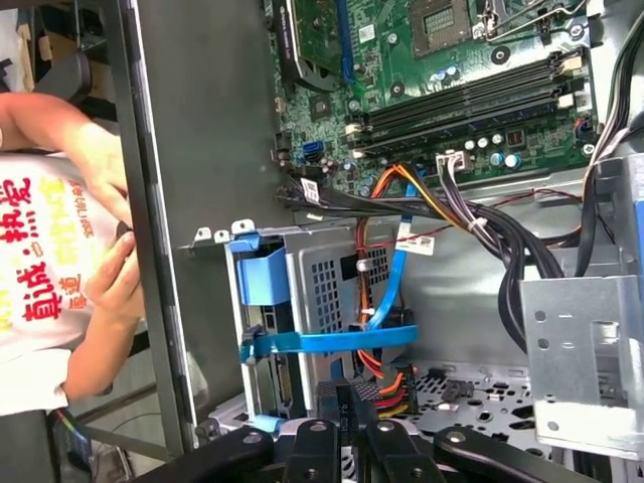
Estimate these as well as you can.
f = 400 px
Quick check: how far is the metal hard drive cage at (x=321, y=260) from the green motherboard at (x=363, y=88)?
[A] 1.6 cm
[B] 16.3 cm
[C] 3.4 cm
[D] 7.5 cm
B
